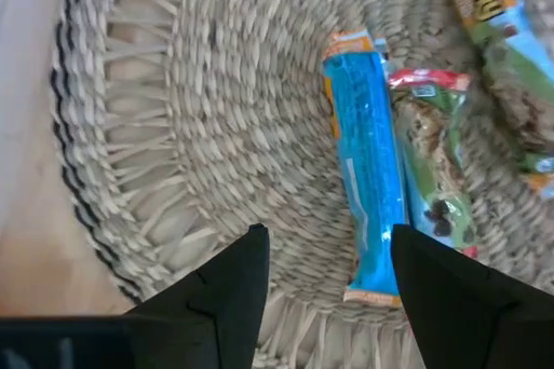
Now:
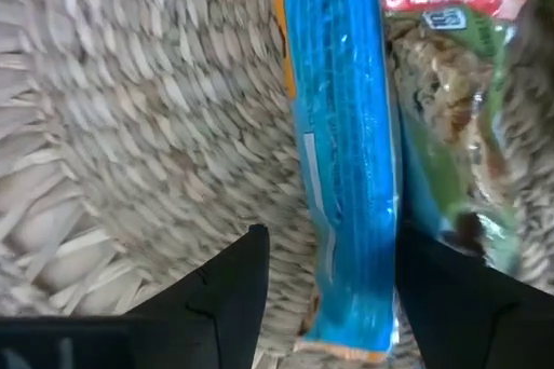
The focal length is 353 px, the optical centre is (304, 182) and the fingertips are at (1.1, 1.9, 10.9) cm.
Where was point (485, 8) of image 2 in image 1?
[447, 84]
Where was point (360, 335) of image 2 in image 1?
[384, 281]
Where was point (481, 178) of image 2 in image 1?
[445, 179]
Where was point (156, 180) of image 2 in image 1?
[247, 193]
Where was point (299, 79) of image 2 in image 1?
[342, 127]
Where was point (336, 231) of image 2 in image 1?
[368, 215]
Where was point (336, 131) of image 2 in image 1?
[365, 155]
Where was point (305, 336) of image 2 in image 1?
[351, 285]
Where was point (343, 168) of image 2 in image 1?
[371, 176]
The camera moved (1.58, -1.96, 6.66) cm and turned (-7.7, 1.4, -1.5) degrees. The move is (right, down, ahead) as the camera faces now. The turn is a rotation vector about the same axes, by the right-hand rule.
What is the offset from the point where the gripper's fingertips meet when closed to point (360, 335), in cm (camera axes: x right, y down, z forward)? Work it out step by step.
Same point in image 1: (384, 281)
Lens distortion: small
With the camera's turn undone = (384, 281) rotated by (7.7, -1.4, 1.5) degrees = (371, 233)
Shift in y = 233 - 335 = -102 px
Pixels from centre = 233 - 182 = 51 px
Depth = (focal length * move down - pixels from centre * move ahead) / shift = (353 * (-1.96) - 51 * 6.66) / (-102) = (-691.88 - 339.66) / (-102) = -1031.54 / (-102) = 10.1 cm
Right of the camera = (x - centre x) * depth / focal length = (360 - 304) * 10.1 / 353 = 1.6 cm
Down from the camera = (y - centre y) * depth / focal length = (335 - 182) * 10.1 / 353 = 4.4 cm
From the fingertips = (right, down, depth) - fingertips = (1.6, 4.4, 10.1) - (1.1, 1.9, 10.9) = (0.5, 2.5, -0.8) cm
Would the fingertips close on that exact spot? no
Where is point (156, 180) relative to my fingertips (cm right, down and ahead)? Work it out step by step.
Same point in image 1: (247, 193)
Lens distortion: small
With the camera's turn undone = (247, 193) rotated by (7.7, -1.4, 1.5) degrees = (238, 144)
Shift in x = 238 - 156 = 82 px
Pixels from centre = 238 - 304 = -66 px
Depth = (focal length * move right - pixels from centre * move ahead) / shift = (353 * 1.58 - (-66) * 6.66) / 82 = (557.74 - (-439.56)) / 82 = 997.3 / 82 = 12.2 cm
Right of the camera = (x - centre x) * depth / focal length = (156 - 304) * 12.2 / 353 = -5.1 cm
Down from the camera = (y - centre y) * depth / focal length = (180 - 182) * 12.2 / 353 = -0.1 cm
From the fingertips = (right, down, depth) - fingertips = (-5.1, -0.1, 12.2) - (1.1, 1.9, 10.9) = (-6.2, -2.0, 1.3) cm
Would the fingertips close on that exact spot? no
